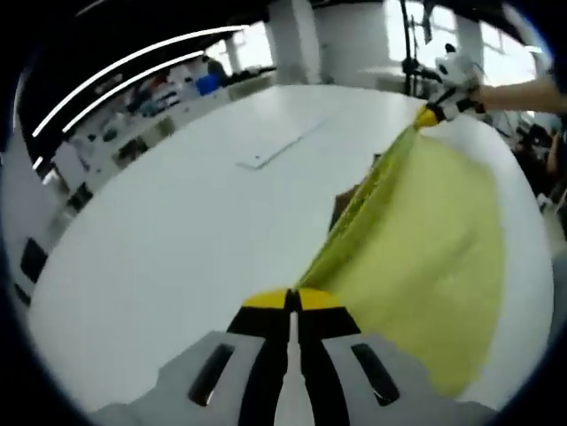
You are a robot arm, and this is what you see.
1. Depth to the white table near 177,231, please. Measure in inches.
8.7
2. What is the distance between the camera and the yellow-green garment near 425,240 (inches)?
5.9
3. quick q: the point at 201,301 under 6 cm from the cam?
Nope.
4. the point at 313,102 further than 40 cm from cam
Yep.
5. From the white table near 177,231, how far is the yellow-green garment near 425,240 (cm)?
29.4
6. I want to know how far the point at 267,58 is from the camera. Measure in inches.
141.9
